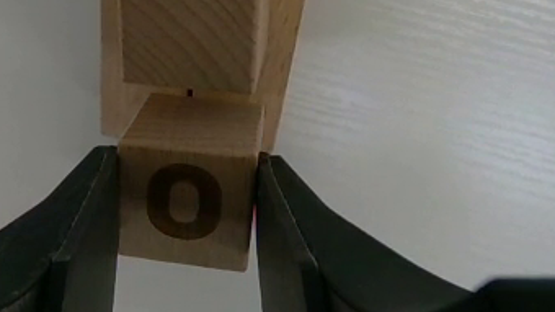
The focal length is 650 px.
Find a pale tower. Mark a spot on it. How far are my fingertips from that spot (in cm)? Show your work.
Where the fingertips would meet: at (184, 166), depth ≈ 14.9 cm
Pale tower: at (198, 2), depth ≈ 13.0 cm
Ahead = object depth − fingertip depth = 13.0 − 14.9 = -1.9 cm
Right of the fingertips ≈ 0.3 cm
Down from the fingertips ≈ -3.6 cm
Straight-line distance = √(ahead² + right² + down²) = √((-1.9)² + 0.3² + (-3.6)²) = 4.1 cm
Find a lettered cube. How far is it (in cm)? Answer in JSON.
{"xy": [185, 198], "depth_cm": 13.6}
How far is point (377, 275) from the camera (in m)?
0.077
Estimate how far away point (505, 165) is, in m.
0.178
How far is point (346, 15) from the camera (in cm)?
16.8
